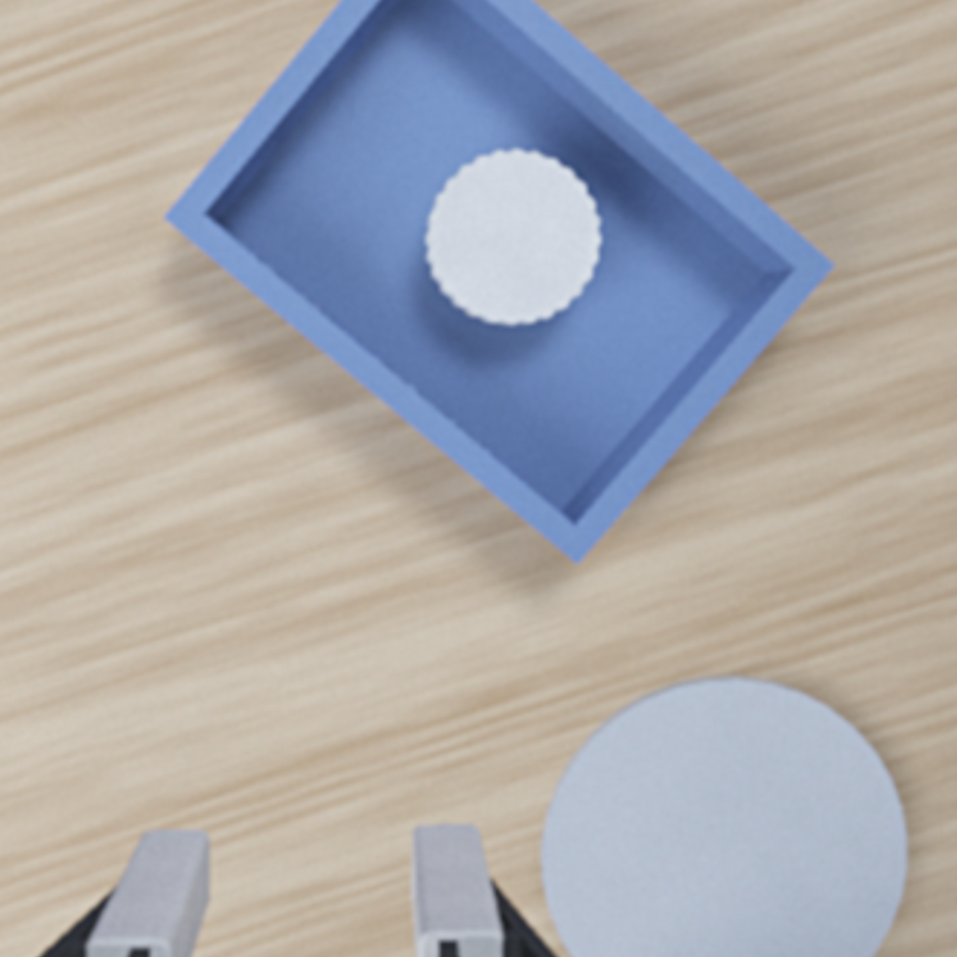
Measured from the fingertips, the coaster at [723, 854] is 0.195 meters away.
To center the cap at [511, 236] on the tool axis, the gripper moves 0.043 meters to the right and 0.102 meters up.
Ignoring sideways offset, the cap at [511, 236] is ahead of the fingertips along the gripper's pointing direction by 0.128 meters.
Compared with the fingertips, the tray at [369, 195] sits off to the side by 0.007 meters to the right.
